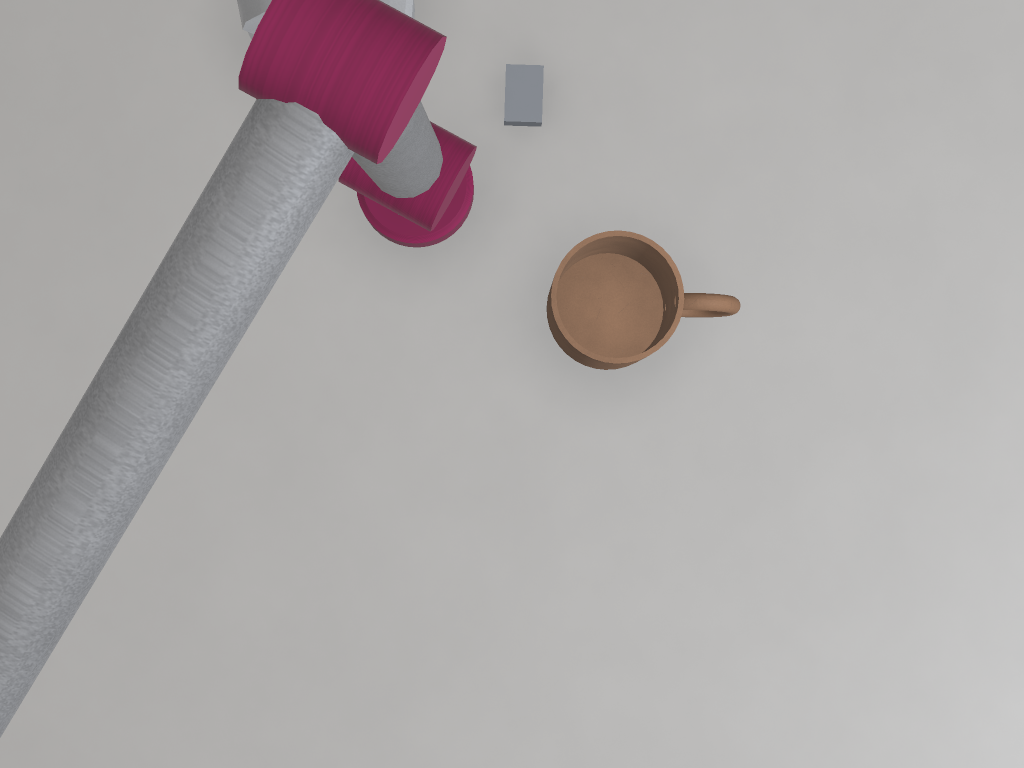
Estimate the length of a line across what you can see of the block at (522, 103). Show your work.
True size ≈ 3.6 cm
Edges: (522, 125), (524, 65)
Size in pixels = √((524 - 522)² + (125 - 65)²) = 60 px
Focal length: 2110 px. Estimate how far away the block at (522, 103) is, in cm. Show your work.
Depth = focal length · true size / size in pixels = 2110 · 3.6 / 60 = 126.6 cm
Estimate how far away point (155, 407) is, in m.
0.790
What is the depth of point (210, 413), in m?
1.274
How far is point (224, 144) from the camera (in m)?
1.278
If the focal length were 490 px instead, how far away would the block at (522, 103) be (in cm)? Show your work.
Depth = focal length · true size / size in pixels = 490 · 3.6 / 60 = 29.4 cm
